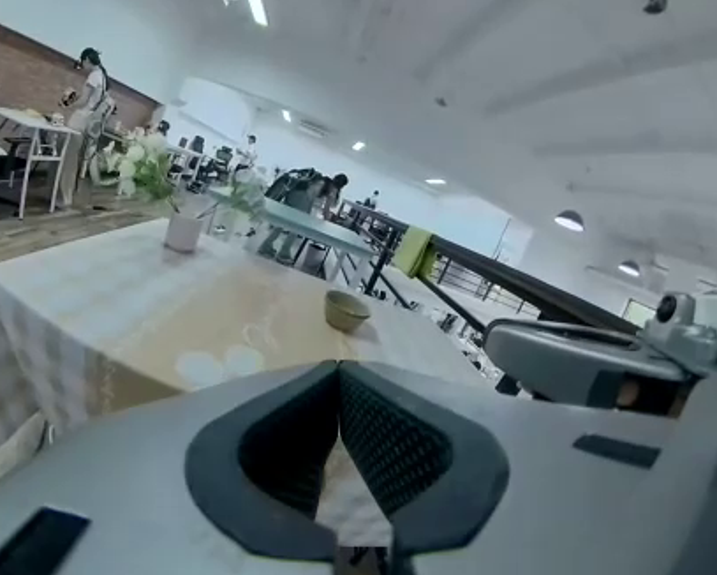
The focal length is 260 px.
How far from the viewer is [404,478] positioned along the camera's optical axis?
74 millimetres

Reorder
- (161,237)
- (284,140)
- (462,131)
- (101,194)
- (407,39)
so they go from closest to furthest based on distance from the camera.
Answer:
(161,237), (101,194), (407,39), (462,131), (284,140)

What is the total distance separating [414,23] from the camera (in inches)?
89.70

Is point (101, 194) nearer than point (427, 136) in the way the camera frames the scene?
Yes

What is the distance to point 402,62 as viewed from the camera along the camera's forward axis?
10.213ft

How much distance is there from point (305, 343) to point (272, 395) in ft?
1.360

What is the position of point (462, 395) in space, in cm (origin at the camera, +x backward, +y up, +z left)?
(-8.3, -3.5, -3.3)

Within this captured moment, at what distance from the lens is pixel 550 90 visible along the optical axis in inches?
101.36

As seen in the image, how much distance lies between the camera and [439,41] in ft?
8.106

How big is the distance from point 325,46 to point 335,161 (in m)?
2.009

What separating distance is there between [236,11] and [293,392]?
15.787 feet

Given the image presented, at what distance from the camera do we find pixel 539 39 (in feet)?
6.143

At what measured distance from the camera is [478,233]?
5082 mm

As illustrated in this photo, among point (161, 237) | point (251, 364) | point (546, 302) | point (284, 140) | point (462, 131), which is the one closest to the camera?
point (251, 364)

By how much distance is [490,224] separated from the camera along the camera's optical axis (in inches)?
196.12

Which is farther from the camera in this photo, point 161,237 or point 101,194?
point 101,194

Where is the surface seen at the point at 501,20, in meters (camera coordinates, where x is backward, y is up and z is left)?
(-1.830, 2.767, -1.668)

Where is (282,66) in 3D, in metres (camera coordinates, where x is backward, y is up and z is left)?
(-3.117, 3.395, 1.133)

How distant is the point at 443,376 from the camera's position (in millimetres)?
596

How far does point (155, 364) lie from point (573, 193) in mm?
6433

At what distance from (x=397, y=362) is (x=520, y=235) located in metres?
5.664

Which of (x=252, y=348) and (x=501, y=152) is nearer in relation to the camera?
(x=252, y=348)

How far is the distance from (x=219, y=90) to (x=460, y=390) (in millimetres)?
5484
